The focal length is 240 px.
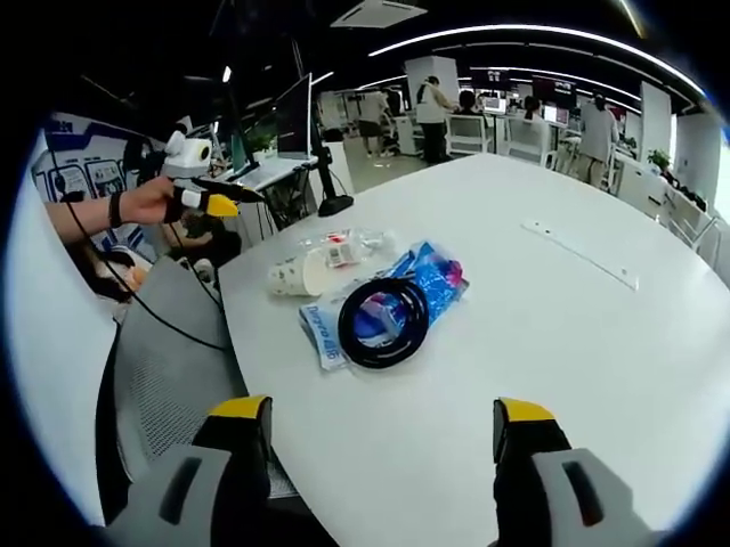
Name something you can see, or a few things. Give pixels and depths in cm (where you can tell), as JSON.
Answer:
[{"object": "strip", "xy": [573, 247], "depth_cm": 36.0}, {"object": "grey mesh chair", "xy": [171, 376]}, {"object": "cable coil", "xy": [382, 319]}]

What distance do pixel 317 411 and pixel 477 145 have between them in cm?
299.8

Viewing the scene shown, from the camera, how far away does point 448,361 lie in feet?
0.847

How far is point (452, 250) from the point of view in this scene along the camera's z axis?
16.13 inches

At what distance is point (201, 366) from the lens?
265 millimetres

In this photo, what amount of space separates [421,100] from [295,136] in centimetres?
289.2

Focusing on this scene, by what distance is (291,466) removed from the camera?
0.189m

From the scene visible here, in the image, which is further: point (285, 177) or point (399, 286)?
point (285, 177)

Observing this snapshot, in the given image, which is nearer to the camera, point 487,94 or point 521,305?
point 521,305

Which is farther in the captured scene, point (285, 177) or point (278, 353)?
point (285, 177)

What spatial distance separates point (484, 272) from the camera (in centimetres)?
35.4

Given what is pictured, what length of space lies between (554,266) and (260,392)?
1.629 ft

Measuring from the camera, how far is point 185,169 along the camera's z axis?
235mm

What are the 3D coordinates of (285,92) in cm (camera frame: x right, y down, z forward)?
(-29.6, -63.5, 55.5)

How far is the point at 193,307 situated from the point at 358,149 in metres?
5.036

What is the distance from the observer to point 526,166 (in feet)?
2.443

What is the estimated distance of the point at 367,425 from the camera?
219 mm

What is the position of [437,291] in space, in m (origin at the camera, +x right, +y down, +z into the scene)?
(0.080, 0.006, 0.309)
